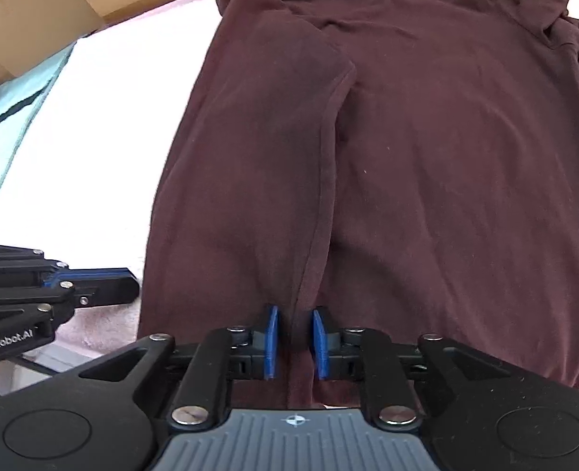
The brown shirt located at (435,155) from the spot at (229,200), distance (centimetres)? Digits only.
11.6
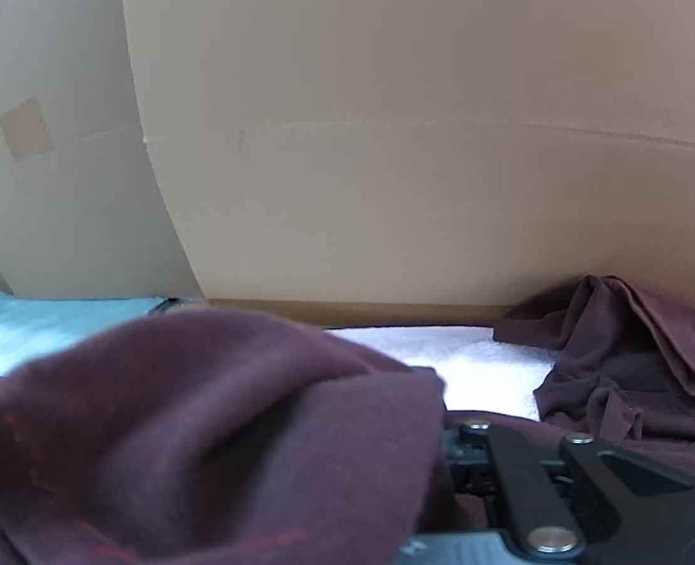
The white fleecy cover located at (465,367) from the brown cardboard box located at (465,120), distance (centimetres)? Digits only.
15.8
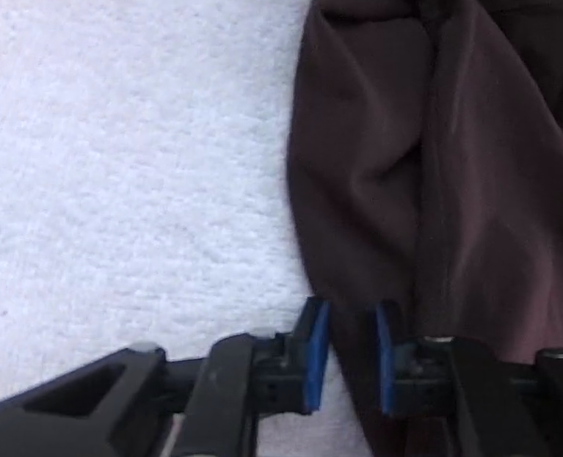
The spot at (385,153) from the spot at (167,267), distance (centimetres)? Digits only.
7.3
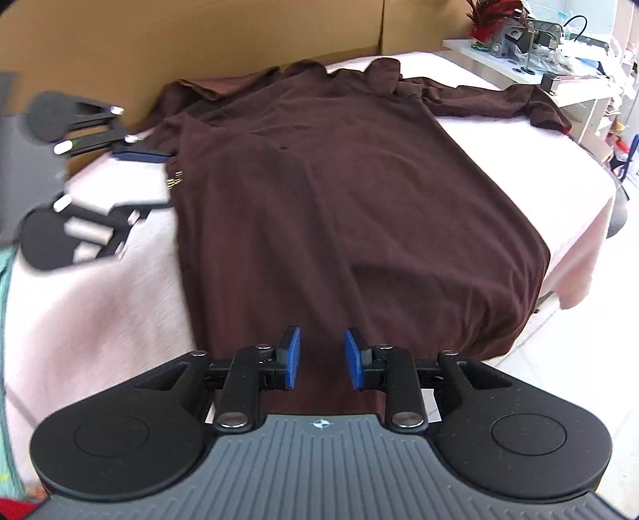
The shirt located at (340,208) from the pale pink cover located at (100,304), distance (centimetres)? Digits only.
23.3
